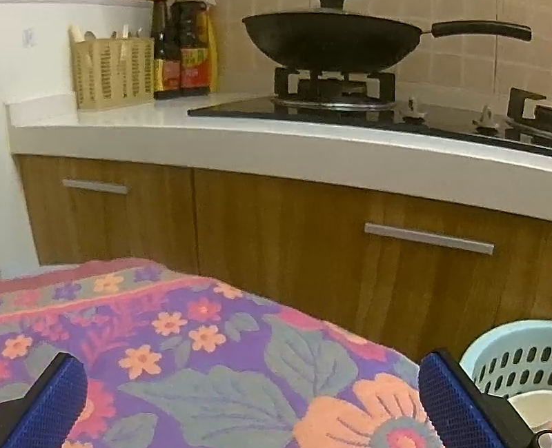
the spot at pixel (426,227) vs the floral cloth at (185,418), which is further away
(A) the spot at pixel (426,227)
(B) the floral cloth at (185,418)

A

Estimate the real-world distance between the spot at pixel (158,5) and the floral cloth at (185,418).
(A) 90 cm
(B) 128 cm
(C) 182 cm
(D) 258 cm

A

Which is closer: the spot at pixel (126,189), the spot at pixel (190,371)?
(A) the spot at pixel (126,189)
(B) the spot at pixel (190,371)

B

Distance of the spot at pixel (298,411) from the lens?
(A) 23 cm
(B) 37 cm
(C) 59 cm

A

